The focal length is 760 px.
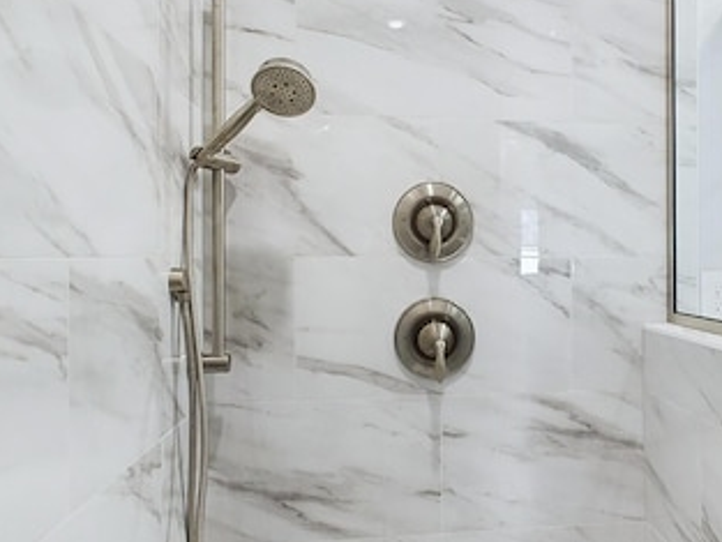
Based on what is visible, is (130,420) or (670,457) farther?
(670,457)

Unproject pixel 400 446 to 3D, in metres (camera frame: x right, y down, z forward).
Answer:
(0.08, 0.35, 1.55)

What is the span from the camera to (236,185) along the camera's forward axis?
1.55m

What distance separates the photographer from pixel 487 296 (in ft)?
5.10

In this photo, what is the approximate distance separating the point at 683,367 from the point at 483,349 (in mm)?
402

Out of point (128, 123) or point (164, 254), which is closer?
point (128, 123)

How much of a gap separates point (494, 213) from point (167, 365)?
700 millimetres

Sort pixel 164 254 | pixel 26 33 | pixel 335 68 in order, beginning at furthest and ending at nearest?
pixel 335 68, pixel 164 254, pixel 26 33

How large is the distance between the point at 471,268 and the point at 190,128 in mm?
604

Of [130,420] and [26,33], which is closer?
[26,33]

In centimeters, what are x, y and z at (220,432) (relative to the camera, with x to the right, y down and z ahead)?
(-27, 32, 155)

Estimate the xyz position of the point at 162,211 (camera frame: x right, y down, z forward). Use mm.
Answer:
(-307, -95, 1258)

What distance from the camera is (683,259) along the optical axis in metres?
1.51

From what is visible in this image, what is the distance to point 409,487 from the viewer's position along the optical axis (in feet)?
5.09

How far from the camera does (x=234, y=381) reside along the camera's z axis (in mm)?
1550

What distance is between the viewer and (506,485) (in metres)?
1.55

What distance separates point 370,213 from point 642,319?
2.02ft

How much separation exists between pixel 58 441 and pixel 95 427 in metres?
0.11

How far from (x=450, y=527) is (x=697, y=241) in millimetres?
763

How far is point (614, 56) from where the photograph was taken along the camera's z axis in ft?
5.09

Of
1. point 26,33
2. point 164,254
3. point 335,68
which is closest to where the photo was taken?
point 26,33

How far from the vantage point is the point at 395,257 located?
5.08 ft

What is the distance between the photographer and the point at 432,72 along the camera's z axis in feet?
5.05
